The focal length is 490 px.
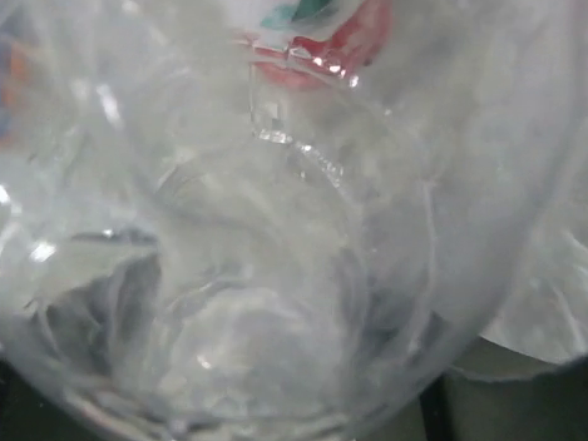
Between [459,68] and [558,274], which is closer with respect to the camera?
[558,274]

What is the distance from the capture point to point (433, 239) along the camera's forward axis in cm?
25.7

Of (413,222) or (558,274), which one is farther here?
(413,222)

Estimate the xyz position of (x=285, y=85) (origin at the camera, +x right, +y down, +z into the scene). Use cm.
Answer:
(-0.5, -7.7, 27.7)

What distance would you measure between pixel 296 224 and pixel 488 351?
18.4cm

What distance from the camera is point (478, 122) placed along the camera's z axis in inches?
10.10

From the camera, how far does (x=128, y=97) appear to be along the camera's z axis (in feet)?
0.939

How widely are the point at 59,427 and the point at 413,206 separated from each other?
0.209 metres

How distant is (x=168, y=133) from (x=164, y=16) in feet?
0.256

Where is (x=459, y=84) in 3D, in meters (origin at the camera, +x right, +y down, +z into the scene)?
(0.086, -0.071, 0.256)

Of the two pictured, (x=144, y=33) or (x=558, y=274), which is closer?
(x=558, y=274)

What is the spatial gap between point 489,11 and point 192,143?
171 mm

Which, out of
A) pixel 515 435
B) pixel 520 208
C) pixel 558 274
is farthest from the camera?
pixel 520 208

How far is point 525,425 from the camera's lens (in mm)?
49

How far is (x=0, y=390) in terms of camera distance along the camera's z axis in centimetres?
6.3

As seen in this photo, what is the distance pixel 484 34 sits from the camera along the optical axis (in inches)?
9.89

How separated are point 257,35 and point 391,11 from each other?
0.077 meters

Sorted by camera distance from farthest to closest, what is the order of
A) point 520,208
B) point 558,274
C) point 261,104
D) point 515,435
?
point 261,104 → point 520,208 → point 558,274 → point 515,435

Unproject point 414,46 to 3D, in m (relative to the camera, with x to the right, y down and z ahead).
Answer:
(0.064, -0.092, 0.260)

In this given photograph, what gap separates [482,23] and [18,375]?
0.258 m

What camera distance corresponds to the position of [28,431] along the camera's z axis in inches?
2.79

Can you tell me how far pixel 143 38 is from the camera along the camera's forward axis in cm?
29.4

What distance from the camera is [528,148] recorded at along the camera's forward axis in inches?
9.99
